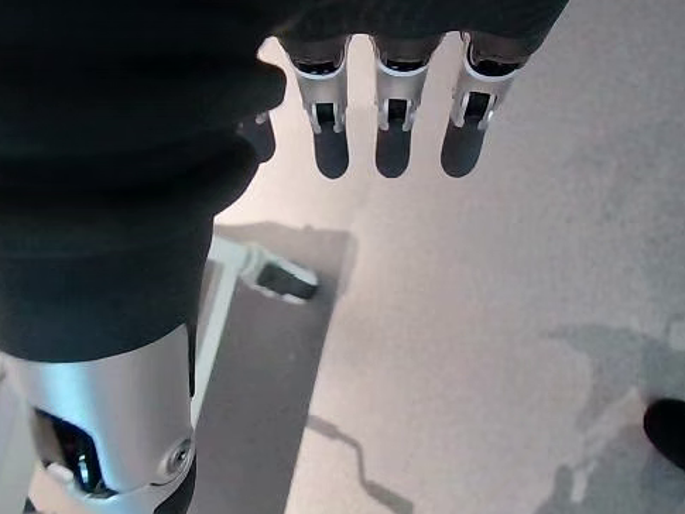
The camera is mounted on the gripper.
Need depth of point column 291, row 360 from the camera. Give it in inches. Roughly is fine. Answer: 30 in.
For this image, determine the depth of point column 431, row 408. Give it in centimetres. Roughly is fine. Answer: 64 cm.
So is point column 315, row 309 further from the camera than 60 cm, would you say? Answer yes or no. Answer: Yes.
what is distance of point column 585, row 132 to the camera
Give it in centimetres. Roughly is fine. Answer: 62 cm.
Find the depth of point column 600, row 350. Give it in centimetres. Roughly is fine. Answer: 57 cm.
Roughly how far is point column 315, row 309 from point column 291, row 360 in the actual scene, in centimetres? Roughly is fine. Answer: 10 cm.
